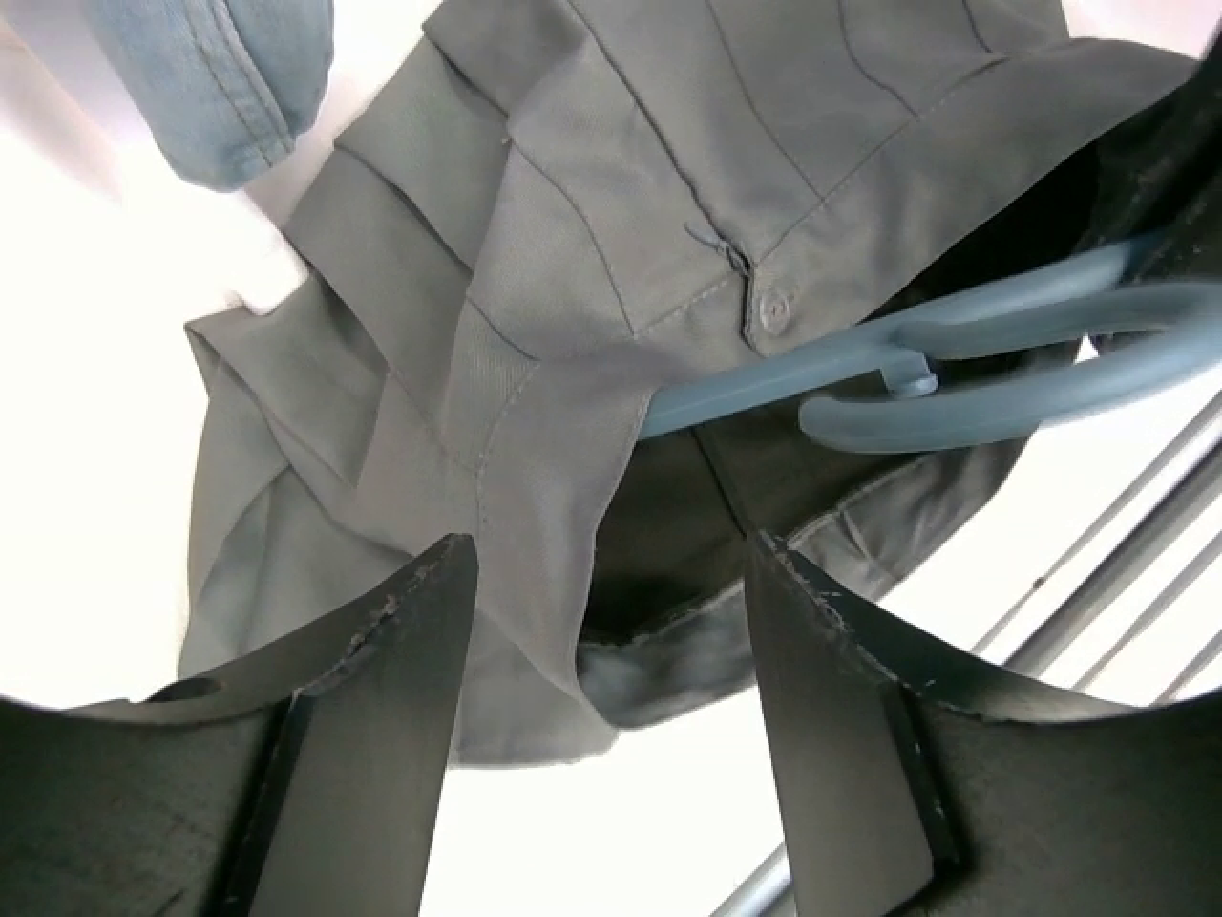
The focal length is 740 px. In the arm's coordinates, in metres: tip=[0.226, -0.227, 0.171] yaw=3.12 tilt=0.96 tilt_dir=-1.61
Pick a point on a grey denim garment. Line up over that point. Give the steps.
Grey denim garment: pixel (596, 153)
Where the gripper would land: (601, 537)
Error right in the image ≈ -0.001 m
Error up in the image ≈ 0.120 m
Image right, in the arm's axes = (cos(yaw), sin(yaw)) = (cos(3.12), sin(3.12)) = (-1.000, 0.022)
Image up, in the arm's axes = (-sin(yaw), cos(yaw)) = (-0.022, -1.000)
Move = error right · image right + error up · image up = -0.001 · (-1.000, 0.022) + 0.120 · (-0.022, -1.000) = (-0.002, -0.120) m
Goal = tip + move = (0.226, -0.227) + (-0.002, -0.120) = (0.224, -0.347) m
Length of the move = √((-0.002)² + (-0.120)²) = 0.120 m
Lined up already (within 0.02 m)? 0.120 ≥ 0.02, so no
